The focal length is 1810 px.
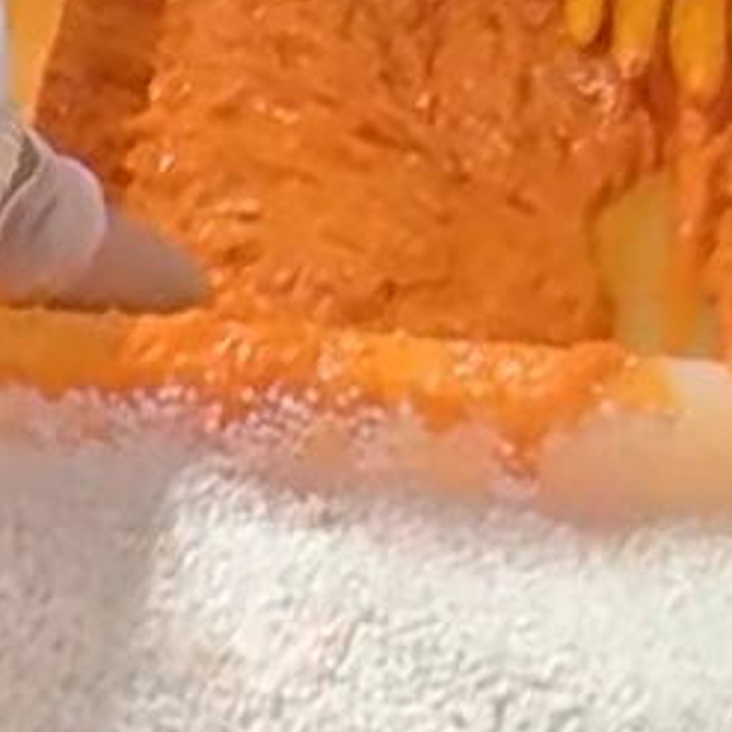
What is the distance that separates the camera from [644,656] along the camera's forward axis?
454 millimetres

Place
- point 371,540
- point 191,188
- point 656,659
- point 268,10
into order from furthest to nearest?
1. point 268,10
2. point 191,188
3. point 371,540
4. point 656,659

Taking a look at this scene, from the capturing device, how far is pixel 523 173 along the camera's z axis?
2.571 ft

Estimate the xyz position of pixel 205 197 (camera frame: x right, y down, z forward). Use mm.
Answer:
(-65, -68, 729)

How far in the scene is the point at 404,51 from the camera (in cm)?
84.0

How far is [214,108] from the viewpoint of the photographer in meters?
0.770

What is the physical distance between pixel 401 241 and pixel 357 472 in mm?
225

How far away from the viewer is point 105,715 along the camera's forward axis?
460 millimetres

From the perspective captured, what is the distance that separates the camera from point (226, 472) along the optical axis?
1.670 feet

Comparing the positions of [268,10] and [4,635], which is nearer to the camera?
[4,635]

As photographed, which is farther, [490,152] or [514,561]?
[490,152]

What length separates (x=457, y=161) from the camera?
0.795m

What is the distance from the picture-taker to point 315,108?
794 millimetres

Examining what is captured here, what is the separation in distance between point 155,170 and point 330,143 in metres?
0.083

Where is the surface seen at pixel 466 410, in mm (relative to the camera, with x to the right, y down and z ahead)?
(28, 12, 500)

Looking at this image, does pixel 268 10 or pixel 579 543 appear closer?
pixel 579 543

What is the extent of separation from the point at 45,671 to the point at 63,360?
8.9cm

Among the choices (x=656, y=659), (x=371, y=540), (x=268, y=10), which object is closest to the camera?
(x=656, y=659)

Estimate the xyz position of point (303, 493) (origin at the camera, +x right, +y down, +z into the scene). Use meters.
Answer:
(-0.017, 0.035, 0.509)

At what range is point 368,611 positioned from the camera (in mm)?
471

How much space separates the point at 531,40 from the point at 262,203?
16.9 cm

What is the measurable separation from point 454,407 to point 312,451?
0.139ft

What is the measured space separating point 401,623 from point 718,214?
13.93 inches
